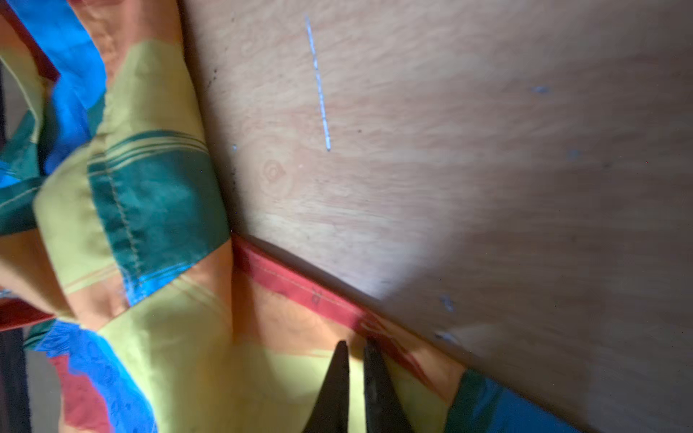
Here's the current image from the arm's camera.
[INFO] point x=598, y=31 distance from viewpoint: 6.2 centimeters
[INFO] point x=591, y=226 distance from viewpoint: 6.4 centimeters
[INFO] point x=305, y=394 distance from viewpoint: 11.1 centimeters
